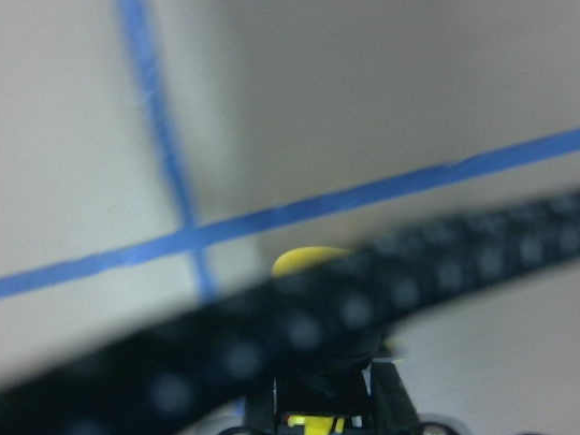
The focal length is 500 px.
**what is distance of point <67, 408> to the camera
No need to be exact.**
13 cm.

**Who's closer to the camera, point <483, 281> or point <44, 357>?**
Point <483, 281>.

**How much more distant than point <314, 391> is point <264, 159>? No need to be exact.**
7 cm.

